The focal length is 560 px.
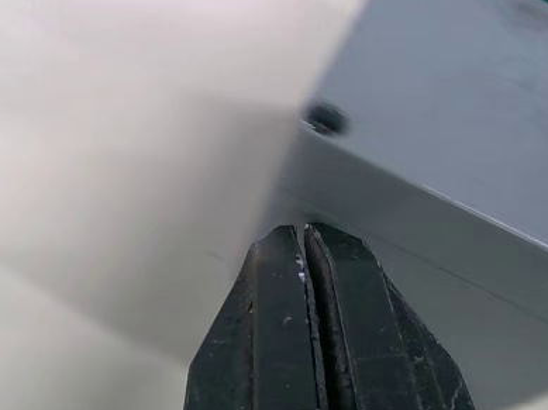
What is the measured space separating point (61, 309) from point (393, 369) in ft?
0.276

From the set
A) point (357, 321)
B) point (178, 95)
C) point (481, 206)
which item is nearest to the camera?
point (357, 321)

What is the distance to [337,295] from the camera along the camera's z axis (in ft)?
0.239

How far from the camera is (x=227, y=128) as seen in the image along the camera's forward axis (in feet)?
0.536

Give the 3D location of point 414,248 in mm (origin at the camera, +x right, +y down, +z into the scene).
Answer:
(24, 7, 96)

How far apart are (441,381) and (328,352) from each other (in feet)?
0.043

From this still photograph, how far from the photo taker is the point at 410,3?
0.126 m

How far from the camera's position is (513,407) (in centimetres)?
12.6

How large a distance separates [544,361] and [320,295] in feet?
0.177

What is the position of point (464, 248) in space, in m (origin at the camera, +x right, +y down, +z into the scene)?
(0.031, 0.007, 0.093)

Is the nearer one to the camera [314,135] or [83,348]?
[314,135]

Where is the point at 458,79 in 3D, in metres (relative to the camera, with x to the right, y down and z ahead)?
(0.036, -0.024, 0.109)

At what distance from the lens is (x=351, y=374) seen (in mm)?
61

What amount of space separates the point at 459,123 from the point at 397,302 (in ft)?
0.132

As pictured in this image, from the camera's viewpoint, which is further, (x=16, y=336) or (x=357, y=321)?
(x=16, y=336)

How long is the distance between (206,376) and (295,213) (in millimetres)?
42

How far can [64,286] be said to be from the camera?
124 millimetres

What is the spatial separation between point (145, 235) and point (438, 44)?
8.0 cm

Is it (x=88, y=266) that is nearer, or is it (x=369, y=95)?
(x=369, y=95)

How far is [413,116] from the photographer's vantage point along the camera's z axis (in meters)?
0.097

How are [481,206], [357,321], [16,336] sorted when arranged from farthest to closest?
[16,336] > [481,206] > [357,321]

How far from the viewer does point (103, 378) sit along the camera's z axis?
0.114 metres

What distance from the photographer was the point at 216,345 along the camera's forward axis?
0.068m
